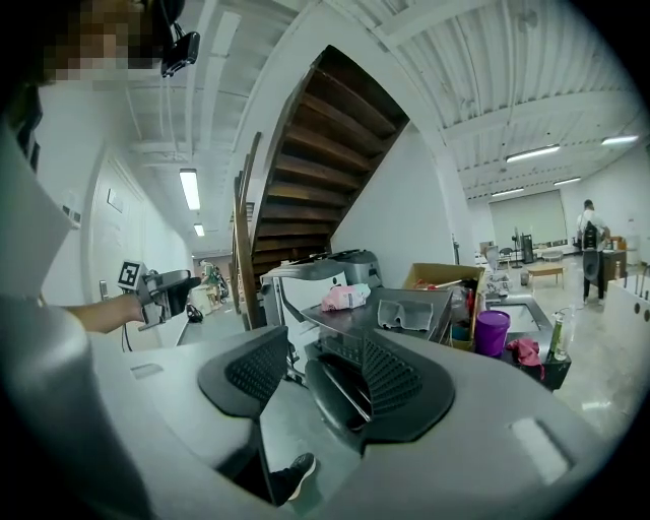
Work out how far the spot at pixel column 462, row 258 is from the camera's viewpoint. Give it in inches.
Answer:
The depth is 66.3 in.
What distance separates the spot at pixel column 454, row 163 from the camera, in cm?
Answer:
The camera is 156.6 cm from the spot at pixel column 454, row 163.
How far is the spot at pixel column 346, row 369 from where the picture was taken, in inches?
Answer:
The camera is 18.3 in from the spot at pixel column 346, row 369.
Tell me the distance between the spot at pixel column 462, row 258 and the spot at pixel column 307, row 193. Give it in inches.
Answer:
Around 85.8 in.
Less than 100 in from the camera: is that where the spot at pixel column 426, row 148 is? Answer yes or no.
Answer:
Yes
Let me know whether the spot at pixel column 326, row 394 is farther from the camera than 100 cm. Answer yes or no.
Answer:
No
